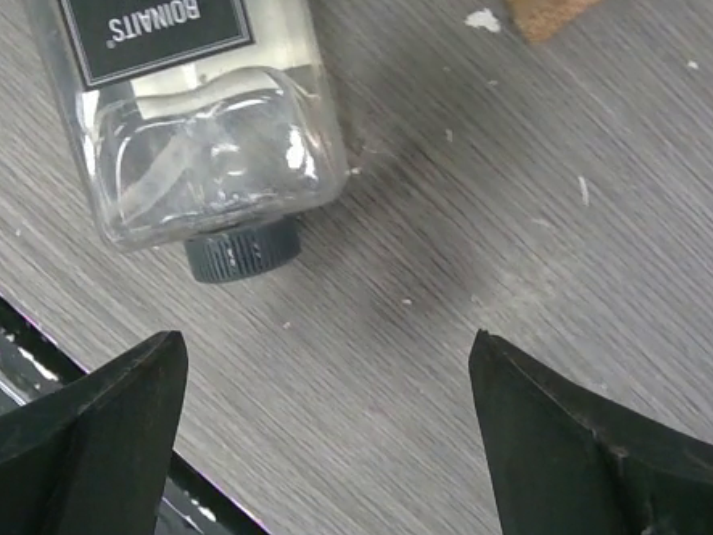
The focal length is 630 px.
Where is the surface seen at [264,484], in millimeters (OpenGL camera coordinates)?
(-36, -85, -245)

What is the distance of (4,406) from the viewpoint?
245mm

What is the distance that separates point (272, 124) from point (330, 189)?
0.082 ft

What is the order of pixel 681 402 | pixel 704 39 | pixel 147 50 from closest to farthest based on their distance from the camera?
pixel 147 50, pixel 704 39, pixel 681 402

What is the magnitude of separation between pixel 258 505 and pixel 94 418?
16.7 centimetres

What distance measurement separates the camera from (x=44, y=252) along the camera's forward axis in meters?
0.23

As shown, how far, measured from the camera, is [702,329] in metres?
0.22

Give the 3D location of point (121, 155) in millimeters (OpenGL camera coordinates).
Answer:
(-66, 31, -175)

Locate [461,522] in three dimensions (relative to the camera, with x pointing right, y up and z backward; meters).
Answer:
(0.040, -0.098, -0.243)

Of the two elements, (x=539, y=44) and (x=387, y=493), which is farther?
(x=387, y=493)

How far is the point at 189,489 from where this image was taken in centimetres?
24.9

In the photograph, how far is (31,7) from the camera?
17.0 cm

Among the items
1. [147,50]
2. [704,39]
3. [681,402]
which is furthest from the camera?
[681,402]

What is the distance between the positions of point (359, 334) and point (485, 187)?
0.223ft

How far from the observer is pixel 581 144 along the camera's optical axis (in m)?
0.21

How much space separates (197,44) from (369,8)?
66 mm

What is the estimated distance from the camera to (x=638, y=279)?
219 mm

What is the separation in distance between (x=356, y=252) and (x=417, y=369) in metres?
0.05

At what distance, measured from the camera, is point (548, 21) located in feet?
0.66

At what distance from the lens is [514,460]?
11.7cm

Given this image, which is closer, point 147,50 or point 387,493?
point 147,50

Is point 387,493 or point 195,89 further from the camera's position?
point 387,493

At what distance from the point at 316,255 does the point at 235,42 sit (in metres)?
0.08
